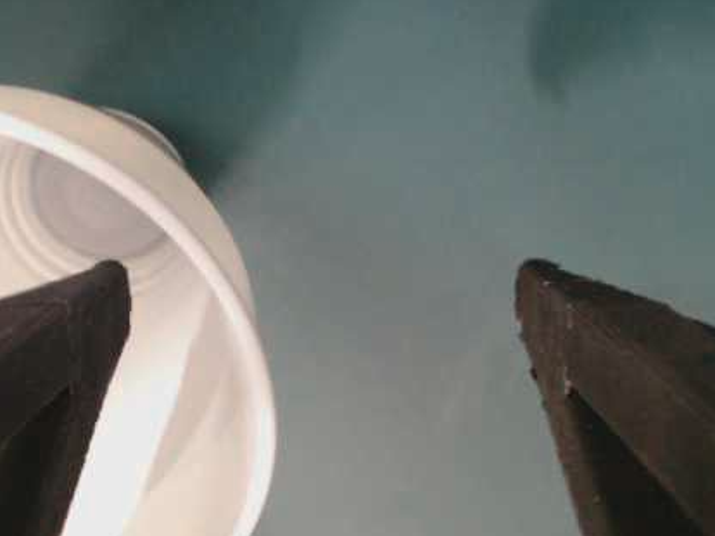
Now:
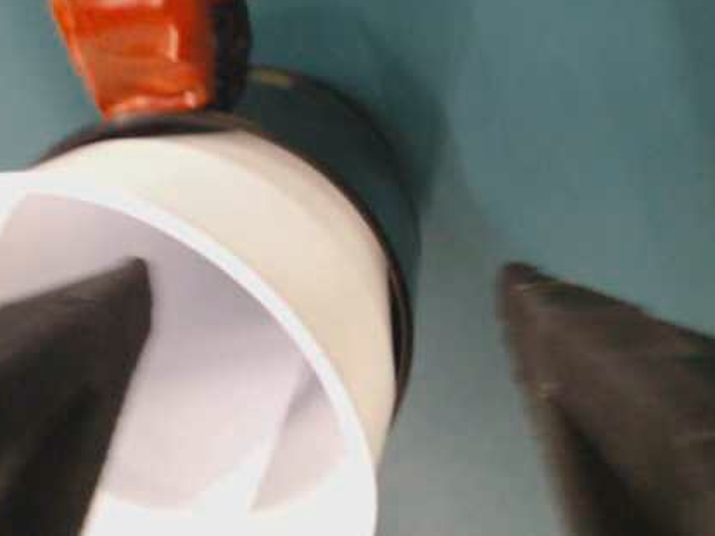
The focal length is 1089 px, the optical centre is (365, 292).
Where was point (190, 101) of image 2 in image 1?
out of view
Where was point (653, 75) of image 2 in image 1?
out of view
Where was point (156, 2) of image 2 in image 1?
out of view
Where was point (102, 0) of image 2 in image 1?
out of view
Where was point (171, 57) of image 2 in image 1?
out of view
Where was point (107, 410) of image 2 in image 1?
on the gripper
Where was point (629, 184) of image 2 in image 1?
out of view
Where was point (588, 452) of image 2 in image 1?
on the gripper
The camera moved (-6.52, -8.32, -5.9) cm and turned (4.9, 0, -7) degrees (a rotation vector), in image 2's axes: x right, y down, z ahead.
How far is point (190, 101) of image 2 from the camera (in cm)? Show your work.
In image 1: out of view, so can't triangulate
Depth by eye ≈ 16.2 cm
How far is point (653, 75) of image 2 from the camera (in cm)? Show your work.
In image 1: out of view, so can't triangulate
Depth by eye ≈ 21.7 cm
